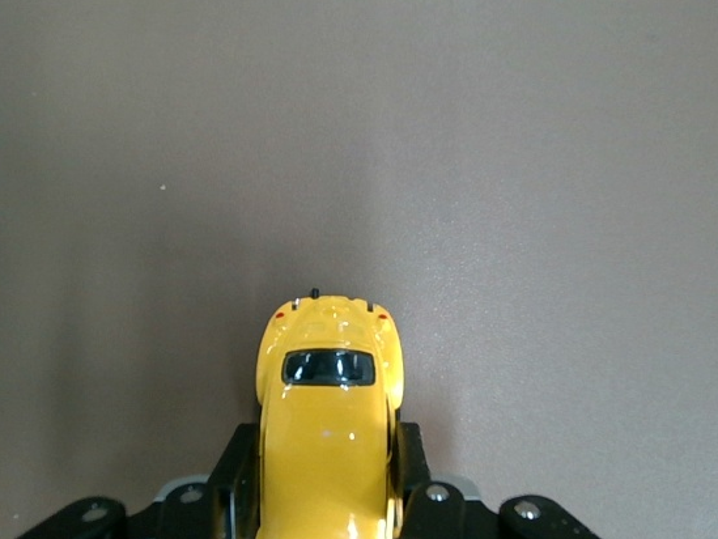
Question: Tell me the distance from the camera to the spot at pixel x=359, y=487.
Answer: 12.9 centimetres.

Question: What's the distance to the spot at pixel x=662, y=4 from the camera position?
Answer: 18.3 centimetres.

Question: Straight-line distance, the spot at pixel x=239, y=317 to the spot at pixel x=399, y=186?
Answer: 7.0 centimetres.

Question: For this image, determine the depth of the spot at pixel x=156, y=147.
Answer: 17.4 centimetres.

